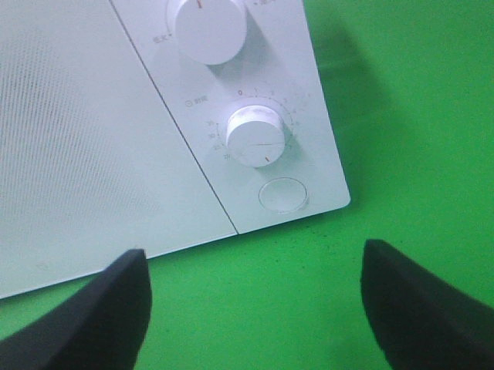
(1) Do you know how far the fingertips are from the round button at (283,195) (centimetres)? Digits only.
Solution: 16.9
